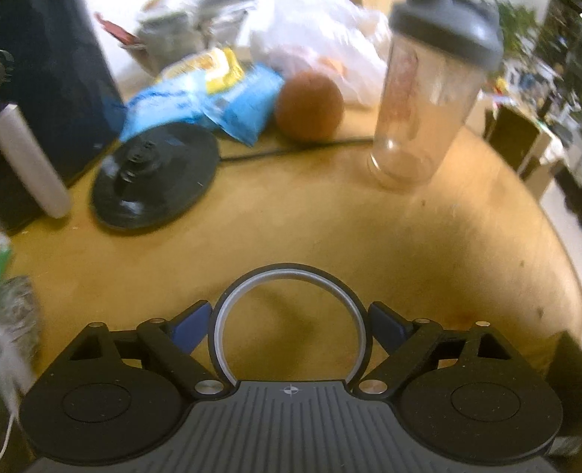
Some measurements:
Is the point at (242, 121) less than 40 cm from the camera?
yes
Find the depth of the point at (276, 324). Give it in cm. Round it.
20 cm
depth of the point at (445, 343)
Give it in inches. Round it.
3 in
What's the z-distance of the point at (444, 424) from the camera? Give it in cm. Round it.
4 cm
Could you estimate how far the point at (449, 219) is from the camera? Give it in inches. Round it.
10 in
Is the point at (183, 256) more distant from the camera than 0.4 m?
no
